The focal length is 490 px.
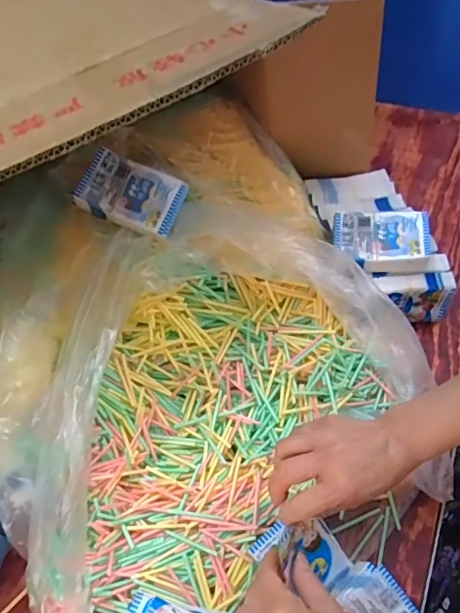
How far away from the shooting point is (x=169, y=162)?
627 millimetres

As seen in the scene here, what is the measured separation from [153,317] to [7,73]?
0.257 meters

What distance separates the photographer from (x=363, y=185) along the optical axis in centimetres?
63.7

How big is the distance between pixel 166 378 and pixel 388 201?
0.348 metres

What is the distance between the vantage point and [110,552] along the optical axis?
0.460m

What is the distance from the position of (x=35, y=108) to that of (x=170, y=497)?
0.367 m

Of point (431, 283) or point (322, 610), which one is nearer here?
point (322, 610)

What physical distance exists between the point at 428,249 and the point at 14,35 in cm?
47.9

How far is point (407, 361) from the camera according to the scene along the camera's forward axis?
46.9cm

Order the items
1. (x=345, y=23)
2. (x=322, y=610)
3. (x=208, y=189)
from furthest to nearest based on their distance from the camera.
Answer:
(x=208, y=189) > (x=345, y=23) > (x=322, y=610)

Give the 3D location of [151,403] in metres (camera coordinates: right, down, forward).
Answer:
(-0.088, 0.111, 0.552)

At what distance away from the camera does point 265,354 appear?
55.6cm

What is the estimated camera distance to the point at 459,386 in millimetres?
384

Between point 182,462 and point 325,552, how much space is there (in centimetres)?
17.4

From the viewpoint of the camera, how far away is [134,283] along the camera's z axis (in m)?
0.528

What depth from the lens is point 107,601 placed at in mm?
438

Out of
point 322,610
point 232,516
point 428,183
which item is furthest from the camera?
point 428,183

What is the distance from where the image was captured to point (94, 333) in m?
0.485

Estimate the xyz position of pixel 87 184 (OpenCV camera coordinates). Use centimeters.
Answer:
(-15.4, -12.9, 58.9)

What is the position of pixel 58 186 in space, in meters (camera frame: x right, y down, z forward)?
(-0.189, -0.129, 0.602)

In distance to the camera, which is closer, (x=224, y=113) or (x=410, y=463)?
(x=410, y=463)

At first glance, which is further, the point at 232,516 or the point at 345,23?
the point at 345,23

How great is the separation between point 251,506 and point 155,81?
1.272 feet
